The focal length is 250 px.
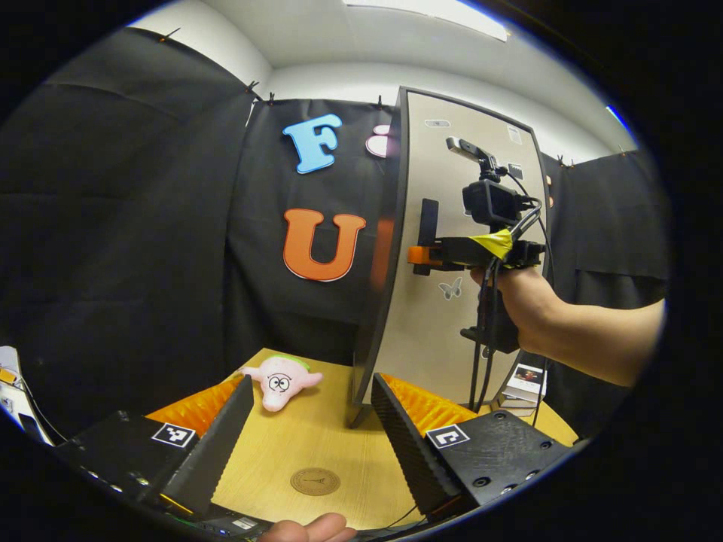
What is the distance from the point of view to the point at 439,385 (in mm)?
439

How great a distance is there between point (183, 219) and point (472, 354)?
0.96 m

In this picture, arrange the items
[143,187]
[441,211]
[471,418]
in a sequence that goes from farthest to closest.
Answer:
1. [143,187]
2. [441,211]
3. [471,418]

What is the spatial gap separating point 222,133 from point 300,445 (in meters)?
1.18

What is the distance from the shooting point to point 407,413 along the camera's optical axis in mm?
100

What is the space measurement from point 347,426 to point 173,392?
76.2cm

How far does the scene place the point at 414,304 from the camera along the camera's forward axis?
421 millimetres

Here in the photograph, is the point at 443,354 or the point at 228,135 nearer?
the point at 443,354

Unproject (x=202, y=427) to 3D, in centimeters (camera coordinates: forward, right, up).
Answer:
(6.6, -6.4, -7.9)

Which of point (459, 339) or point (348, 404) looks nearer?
point (459, 339)

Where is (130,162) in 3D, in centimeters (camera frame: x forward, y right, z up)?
(40.1, -67.6, 39.2)

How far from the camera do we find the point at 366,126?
0.90m

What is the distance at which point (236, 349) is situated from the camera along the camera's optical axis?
900mm

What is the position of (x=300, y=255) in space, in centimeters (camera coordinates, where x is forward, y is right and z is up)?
(88.1, -22.6, 6.6)

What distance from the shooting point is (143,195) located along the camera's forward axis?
48.7 centimetres

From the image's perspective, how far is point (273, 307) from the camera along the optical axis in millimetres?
884

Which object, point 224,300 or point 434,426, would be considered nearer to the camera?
point 434,426

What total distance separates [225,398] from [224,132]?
3.395 feet

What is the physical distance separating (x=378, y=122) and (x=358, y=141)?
16.4cm

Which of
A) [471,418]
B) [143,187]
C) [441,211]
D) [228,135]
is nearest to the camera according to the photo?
[471,418]

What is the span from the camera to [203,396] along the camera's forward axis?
92 mm

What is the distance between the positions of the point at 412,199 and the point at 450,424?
0.39 m

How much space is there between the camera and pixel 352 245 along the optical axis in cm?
88.9
